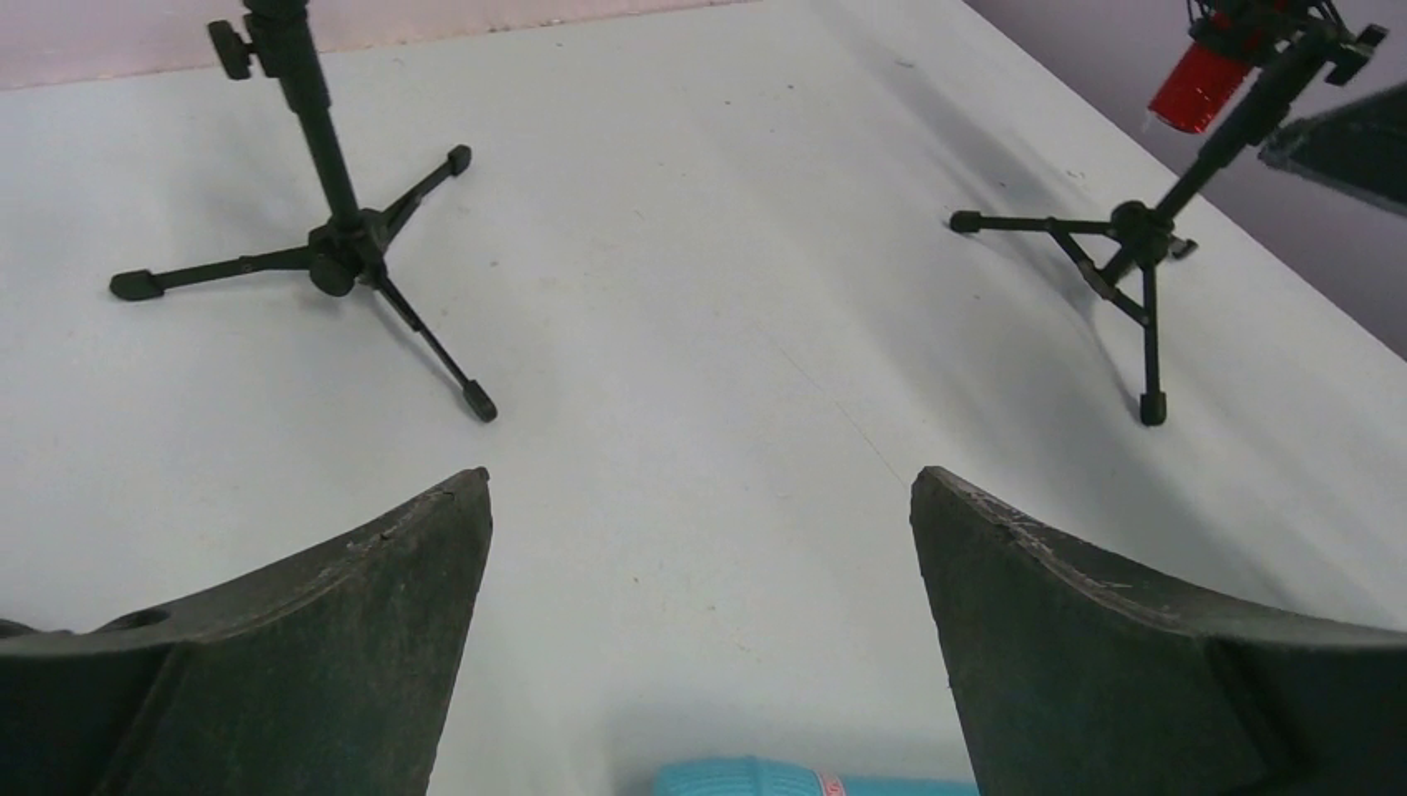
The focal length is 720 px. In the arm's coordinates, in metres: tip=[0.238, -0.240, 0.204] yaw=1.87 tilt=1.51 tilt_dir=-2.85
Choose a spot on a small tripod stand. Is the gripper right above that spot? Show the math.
Small tripod stand: at (1135, 228)
Where the gripper would land: (629, 713)
Error right in the image: about 0.303 m
Error up in the image: about 0.288 m
Image right, in the arm's axes = (cos(yaw), sin(yaw)) = (cos(1.87), sin(1.87)) = (-0.295, 0.956)
Image up, in the arm's axes = (-sin(yaw), cos(yaw)) = (-0.956, -0.295)
Move = error right * image right + error up * image up = 0.303 * (-0.295, 0.956) + 0.288 * (-0.956, -0.295) = (-0.365, 0.205) m
Target = tip + move = (0.238, -0.240) + (-0.365, 0.205) = (-0.127, -0.035) m
Distance to move = sqrt((-0.365)^2 + 0.205^2) = 0.419 m
Lined up (within 0.02 m)? 0.419 >= 0.02, so no
